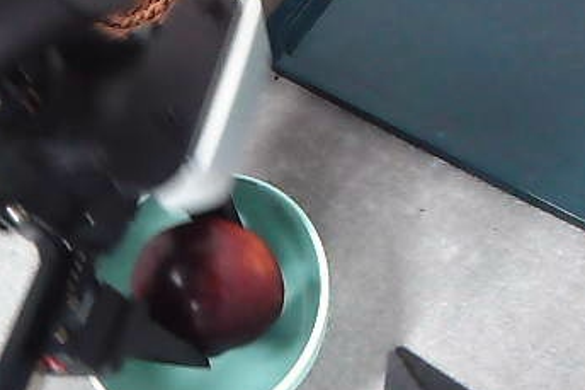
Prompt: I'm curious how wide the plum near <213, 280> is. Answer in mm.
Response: Maybe 62 millimeters.

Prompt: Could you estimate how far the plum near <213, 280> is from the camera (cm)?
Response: Maybe 30.7 centimeters.

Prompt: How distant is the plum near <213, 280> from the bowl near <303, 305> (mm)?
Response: Around 54 millimeters.

